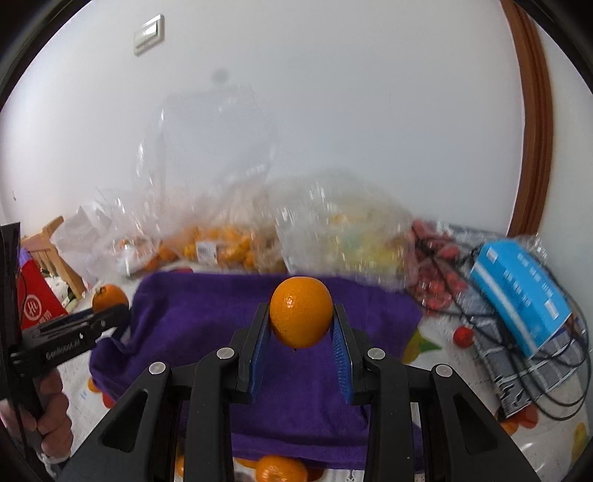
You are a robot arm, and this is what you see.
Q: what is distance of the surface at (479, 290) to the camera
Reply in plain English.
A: Estimated at 23.2 cm.
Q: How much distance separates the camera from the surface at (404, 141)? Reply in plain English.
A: About 33.7 cm from the camera.
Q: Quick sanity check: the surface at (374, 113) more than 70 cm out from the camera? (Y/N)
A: N
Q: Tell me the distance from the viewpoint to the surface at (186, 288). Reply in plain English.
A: The surface at (186, 288) sits about 31.1 cm away.
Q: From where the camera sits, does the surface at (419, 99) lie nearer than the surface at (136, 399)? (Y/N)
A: N
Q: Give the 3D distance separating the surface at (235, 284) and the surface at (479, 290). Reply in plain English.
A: Close to 33.4 cm.
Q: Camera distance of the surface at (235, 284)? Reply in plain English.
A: I'd say 30.1 cm.
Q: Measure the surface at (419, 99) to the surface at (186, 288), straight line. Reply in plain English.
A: Best guess: 49.2 cm.
